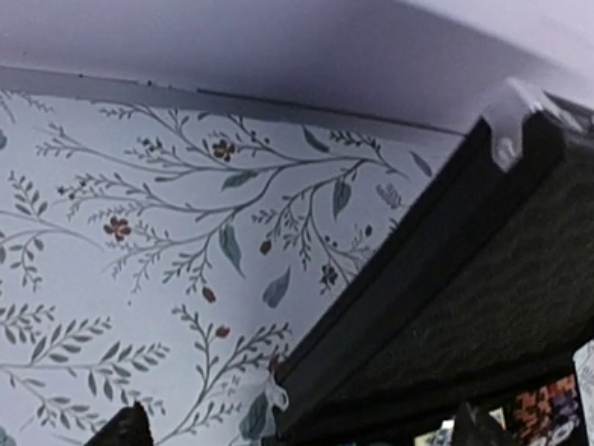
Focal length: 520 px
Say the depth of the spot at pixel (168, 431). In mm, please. 263 mm
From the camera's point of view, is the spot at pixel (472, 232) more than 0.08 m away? Yes
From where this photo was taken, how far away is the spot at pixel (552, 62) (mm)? 390 mm
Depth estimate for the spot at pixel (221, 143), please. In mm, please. 343 mm
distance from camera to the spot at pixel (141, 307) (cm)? 28.0 cm
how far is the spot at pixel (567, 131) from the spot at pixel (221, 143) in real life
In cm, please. 24.8 cm
